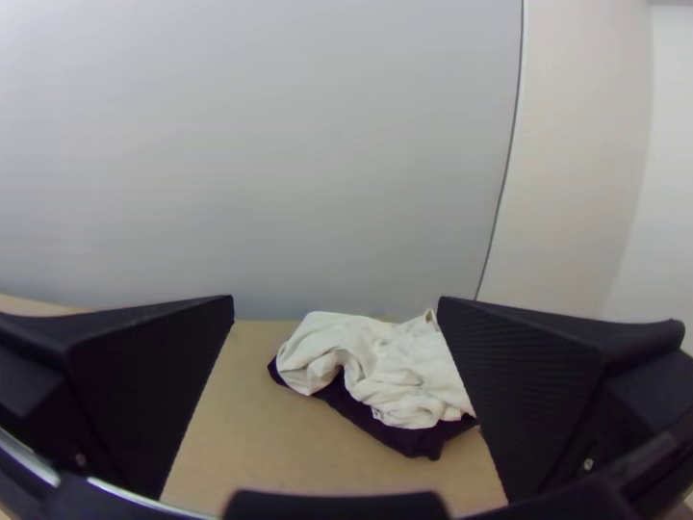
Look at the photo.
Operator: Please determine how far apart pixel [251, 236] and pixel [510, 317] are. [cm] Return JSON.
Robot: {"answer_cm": 53.8}
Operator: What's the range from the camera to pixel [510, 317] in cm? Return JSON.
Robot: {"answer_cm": 7.0}
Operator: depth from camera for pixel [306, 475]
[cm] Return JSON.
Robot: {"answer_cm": 30.6}
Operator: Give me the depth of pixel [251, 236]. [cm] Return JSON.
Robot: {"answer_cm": 56.5}
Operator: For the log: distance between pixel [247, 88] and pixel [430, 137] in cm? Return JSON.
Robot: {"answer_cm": 35.3}
